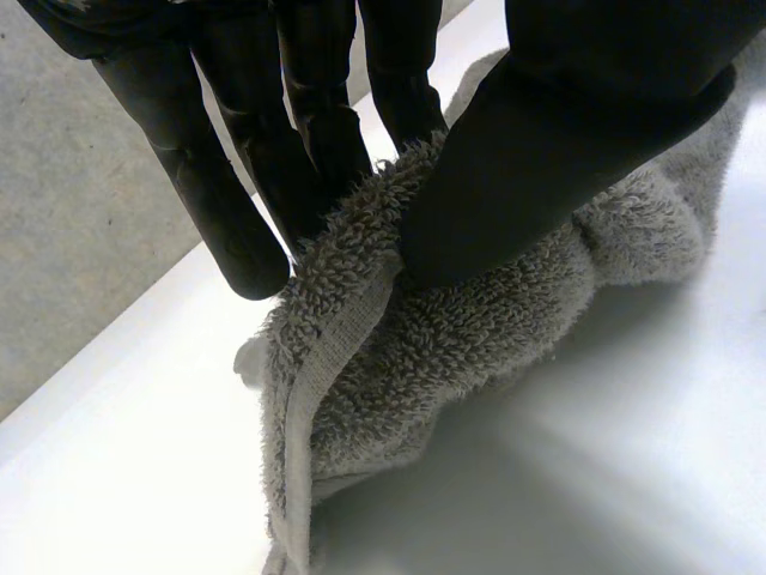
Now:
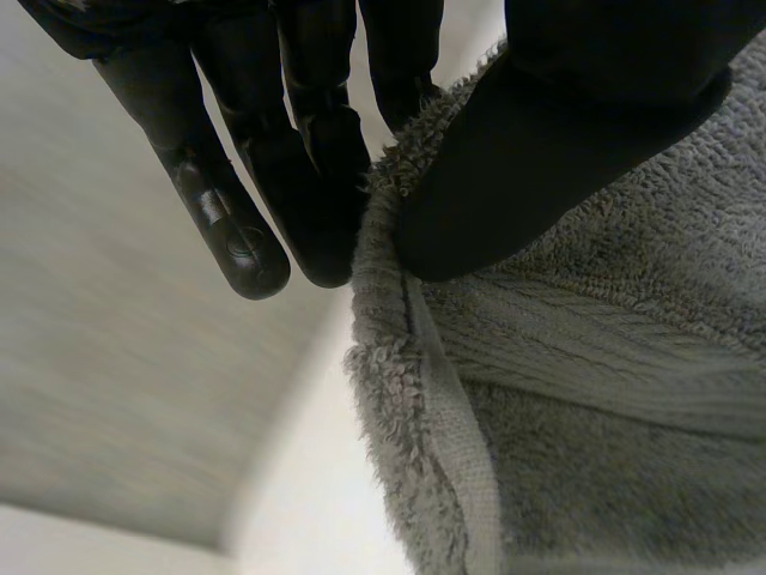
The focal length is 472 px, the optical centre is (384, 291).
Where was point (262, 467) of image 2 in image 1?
[31, 397]
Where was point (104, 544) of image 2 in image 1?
out of view
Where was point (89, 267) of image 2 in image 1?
out of view
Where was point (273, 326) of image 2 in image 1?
[89, 265]
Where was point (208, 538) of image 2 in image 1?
out of view
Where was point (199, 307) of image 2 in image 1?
[11, 222]
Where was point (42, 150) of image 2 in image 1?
out of view
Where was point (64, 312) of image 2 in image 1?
out of view
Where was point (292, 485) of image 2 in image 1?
[41, 417]
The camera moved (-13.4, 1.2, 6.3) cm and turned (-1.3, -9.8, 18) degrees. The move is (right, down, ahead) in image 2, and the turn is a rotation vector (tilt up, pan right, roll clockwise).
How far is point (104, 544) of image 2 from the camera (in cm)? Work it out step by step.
Match in image 1: out of view, so can't triangulate
Depth ≈ 53.2 cm
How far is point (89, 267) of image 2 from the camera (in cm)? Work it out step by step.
Match in image 1: out of view, so can't triangulate
Depth ≈ 52.8 cm
